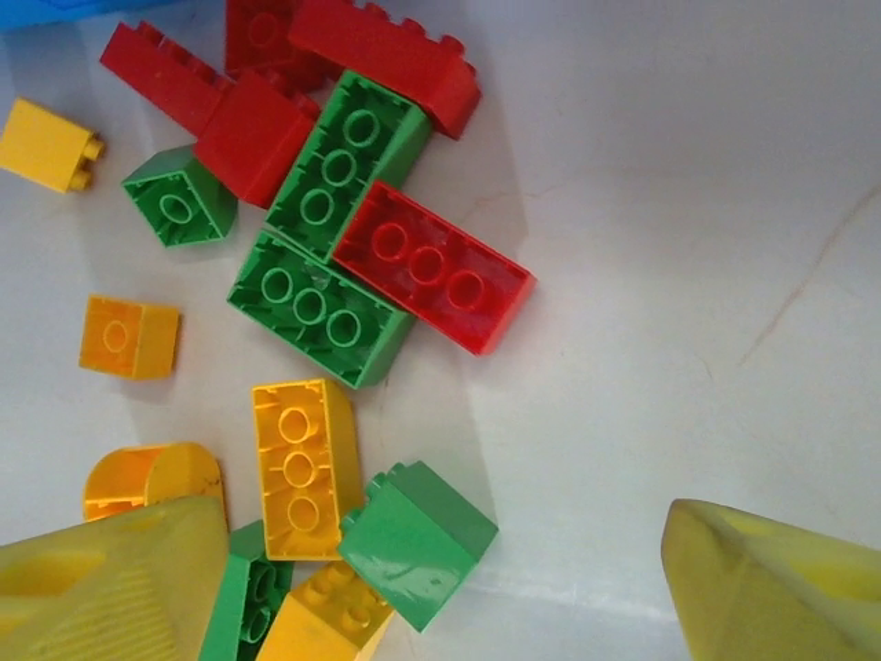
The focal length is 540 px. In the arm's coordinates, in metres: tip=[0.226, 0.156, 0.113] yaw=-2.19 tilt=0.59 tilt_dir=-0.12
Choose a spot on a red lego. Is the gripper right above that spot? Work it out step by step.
Red lego: pixel (405, 251)
Where the gripper would land: (531, 439)
Offset right in the picture: about -0.039 m
Offset up in the picture: about 0.064 m
Picture right, in the arm's axes = (cos(yaw), sin(yaw)) = (cos(-2.19), sin(-2.19)) = (-0.580, -0.814)
Picture up, in the arm's axes = (-sin(yaw), cos(yaw)) = (0.814, -0.580)
Move = offset right * picture right + offset up * picture up = -0.039 * (-0.580, -0.814) + 0.064 * (0.814, -0.580) = (0.075, -0.005) m
Target = tip + move = (0.226, 0.156) + (0.075, -0.005) = (0.301, 0.151) m
Length of the move = sqrt(0.075^2 + (-0.005)^2) = 0.075 m
Lined up (within 0.02 m)? 0.075 >= 0.02, so no
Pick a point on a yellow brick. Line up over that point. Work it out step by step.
Yellow brick: pixel (47, 150)
Where the gripper would land: (531, 439)
Offset right in the picture: about -0.212 m
Offset up in the picture: about 0.119 m
Picture right, in the arm's axes = (cos(yaw), sin(yaw)) = (cos(-2.19), sin(-2.19)) = (-0.580, -0.814)
Picture up, in the arm's axes = (-sin(yaw), cos(yaw)) = (0.814, -0.580)
Move = offset right * picture right + offset up * picture up = -0.212 * (-0.580, -0.814) + 0.119 * (0.814, -0.580) = (0.220, 0.104) m
Target = tip + move = (0.226, 0.156) + (0.220, 0.104) = (0.446, 0.260) m
Length of the move = sqrt(0.220^2 + 0.104^2) = 0.243 m
Lined up already (within 0.02 m)? 0.243 >= 0.02, so no
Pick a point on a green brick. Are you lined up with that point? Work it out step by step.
Green brick: pixel (187, 207)
Where the gripper would land: (531, 439)
Offset right in the picture: about -0.135 m
Offset up in the picture: about 0.087 m
Picture right, in the arm's axes = (cos(yaw), sin(yaw)) = (cos(-2.19), sin(-2.19)) = (-0.580, -0.814)
Picture up, in the arm's axes = (-sin(yaw), cos(yaw)) = (0.814, -0.580)
Move = offset right * picture right + offset up * picture up = -0.135 * (-0.580, -0.814) + 0.087 * (0.814, -0.580) = (0.149, 0.059) m
Target = tip + move = (0.226, 0.156) + (0.149, 0.059) = (0.375, 0.215) m
Length of the move = sqrt(0.149^2 + 0.059^2) = 0.160 m
Lined up (within 0.02 m)? 0.160 >= 0.02, so no
